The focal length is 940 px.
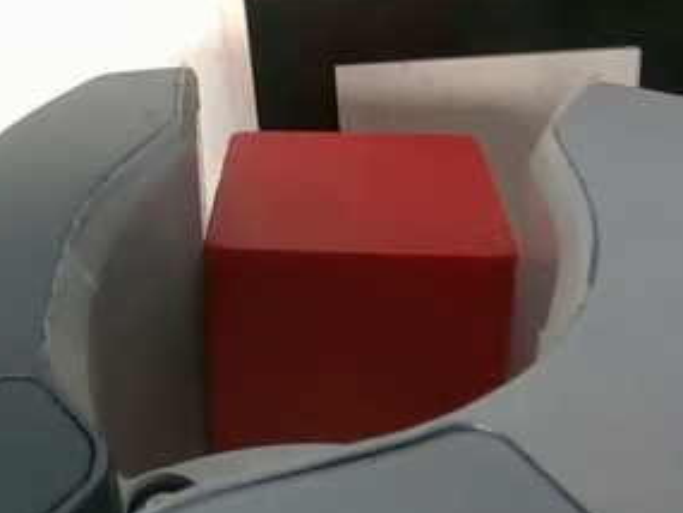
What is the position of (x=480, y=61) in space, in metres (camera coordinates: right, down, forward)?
(0.029, -0.041, 0.199)

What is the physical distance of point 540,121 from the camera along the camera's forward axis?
0.206 metres

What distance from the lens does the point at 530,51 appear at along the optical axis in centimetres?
19.8

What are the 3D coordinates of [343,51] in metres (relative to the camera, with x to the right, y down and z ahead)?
(0.000, -0.044, 0.199)

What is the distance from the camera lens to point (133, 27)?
19.8 centimetres

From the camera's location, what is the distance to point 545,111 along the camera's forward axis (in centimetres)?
20.5

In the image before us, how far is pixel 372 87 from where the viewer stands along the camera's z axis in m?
0.203

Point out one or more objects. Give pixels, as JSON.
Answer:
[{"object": "cube", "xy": [353, 286]}]

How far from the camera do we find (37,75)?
20.4 centimetres

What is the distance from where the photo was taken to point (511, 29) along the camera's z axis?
0.196 meters

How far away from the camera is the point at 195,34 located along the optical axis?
0.650 ft
